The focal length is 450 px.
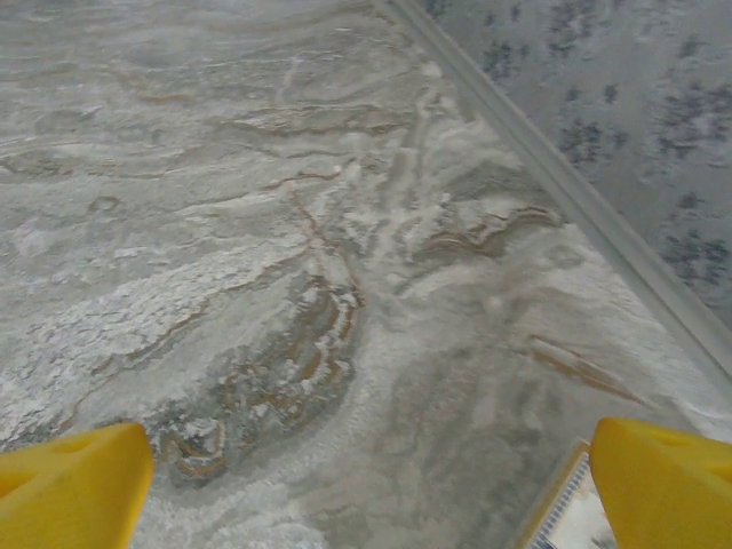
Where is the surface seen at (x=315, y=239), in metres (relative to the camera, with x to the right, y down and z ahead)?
(-0.027, -0.018, 0.226)

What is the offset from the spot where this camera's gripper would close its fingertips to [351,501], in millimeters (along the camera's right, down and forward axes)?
(-7, 46, 67)

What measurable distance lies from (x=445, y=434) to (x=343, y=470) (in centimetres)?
4.2

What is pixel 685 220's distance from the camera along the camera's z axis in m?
0.282

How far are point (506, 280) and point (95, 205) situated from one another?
212 millimetres

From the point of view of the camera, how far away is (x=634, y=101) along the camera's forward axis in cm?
29.2

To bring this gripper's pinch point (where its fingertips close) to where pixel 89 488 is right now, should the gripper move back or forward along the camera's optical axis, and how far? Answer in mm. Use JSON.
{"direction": "back", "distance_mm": 18}

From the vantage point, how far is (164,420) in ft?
0.560

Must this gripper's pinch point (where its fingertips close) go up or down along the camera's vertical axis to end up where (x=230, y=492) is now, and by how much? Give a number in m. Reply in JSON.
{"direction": "down", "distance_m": 0.042}

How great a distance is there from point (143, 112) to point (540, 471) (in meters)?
0.288

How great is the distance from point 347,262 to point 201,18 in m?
0.252

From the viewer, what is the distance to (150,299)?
20.0 centimetres

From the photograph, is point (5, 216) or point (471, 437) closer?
point (471, 437)

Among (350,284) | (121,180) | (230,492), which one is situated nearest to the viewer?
(230,492)

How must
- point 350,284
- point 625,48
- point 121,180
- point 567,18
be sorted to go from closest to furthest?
point 350,284 → point 121,180 → point 625,48 → point 567,18

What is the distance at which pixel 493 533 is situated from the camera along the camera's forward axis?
0.157m

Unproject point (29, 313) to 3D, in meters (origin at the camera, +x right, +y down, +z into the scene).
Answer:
(-0.146, 0.017, 0.191)

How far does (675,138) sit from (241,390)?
291 millimetres

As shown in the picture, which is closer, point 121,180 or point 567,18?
point 121,180

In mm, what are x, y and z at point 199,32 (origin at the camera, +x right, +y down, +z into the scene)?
(-124, -179, 327)

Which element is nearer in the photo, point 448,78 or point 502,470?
point 502,470

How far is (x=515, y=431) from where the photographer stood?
17.9cm

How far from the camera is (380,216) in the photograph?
238 mm

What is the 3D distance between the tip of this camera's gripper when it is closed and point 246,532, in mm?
90

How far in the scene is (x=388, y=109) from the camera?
0.292 metres

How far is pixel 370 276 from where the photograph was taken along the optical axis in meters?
0.216

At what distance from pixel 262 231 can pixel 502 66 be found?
11.49 inches
